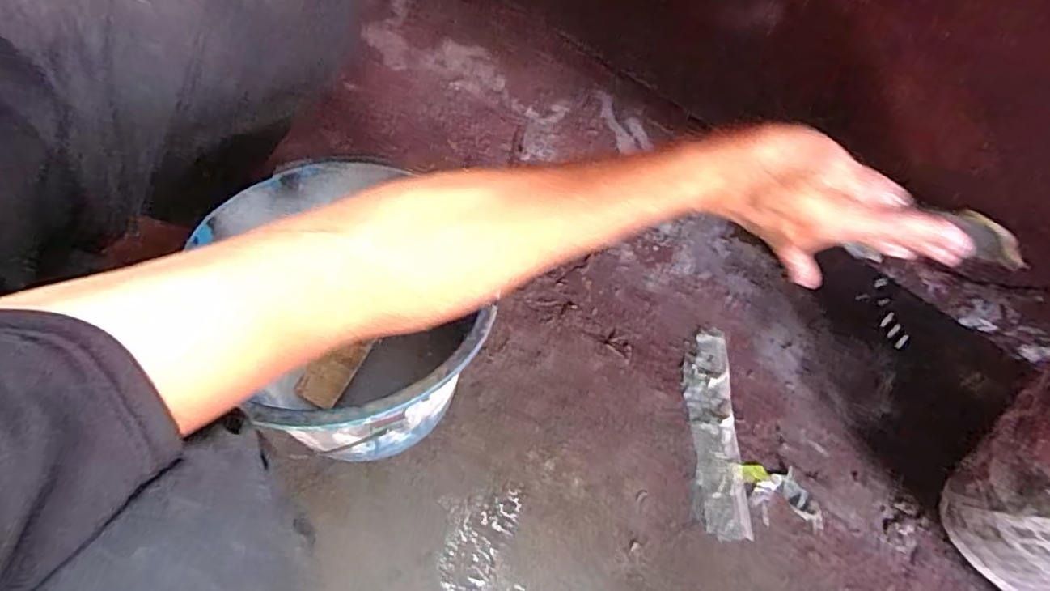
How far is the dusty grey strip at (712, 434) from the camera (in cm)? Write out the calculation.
Opposite edges: (698, 331), (728, 541)
True size ≈ 26.0 cm
Size in pixels = √((728 − 698)² + (541 − 331)²) = 212 px
Focal length ≈ 570 px
Distance from the camera = focal length × true size ÷ size in pixels = 570 × 26.0 ÷ 212 = 69.9 cm
